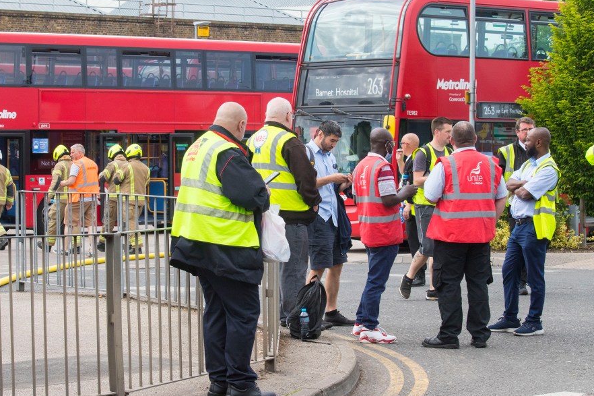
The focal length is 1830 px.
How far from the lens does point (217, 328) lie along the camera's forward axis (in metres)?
11.4

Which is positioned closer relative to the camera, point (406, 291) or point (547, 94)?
point (406, 291)

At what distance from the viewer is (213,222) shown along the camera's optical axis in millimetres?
10740

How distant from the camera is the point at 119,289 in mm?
10854

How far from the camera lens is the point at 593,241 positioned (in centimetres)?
3775

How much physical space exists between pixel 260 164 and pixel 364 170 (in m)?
1.28

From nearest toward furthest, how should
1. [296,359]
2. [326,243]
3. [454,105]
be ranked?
[296,359]
[326,243]
[454,105]

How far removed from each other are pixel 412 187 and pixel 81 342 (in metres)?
3.88

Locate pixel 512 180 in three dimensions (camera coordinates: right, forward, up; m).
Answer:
(2.02, 17.23, 0.16)

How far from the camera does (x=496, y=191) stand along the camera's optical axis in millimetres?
15673

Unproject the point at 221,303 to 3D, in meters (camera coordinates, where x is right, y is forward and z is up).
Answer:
(-0.47, 11.31, -0.65)

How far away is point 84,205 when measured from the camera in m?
20.7

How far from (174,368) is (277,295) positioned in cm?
143

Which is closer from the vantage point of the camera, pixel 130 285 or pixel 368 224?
pixel 130 285

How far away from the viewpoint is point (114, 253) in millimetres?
10878

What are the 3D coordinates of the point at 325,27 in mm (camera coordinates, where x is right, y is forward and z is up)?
(542, 34688, 3216)

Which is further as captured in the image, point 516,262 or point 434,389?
point 516,262

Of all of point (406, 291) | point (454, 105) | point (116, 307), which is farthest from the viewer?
point (454, 105)

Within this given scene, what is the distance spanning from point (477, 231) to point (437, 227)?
1.51 ft

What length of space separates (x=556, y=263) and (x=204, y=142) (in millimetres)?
18893

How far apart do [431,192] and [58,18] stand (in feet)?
197

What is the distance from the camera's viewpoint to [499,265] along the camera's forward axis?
95.5 feet

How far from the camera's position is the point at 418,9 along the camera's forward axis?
33.4m
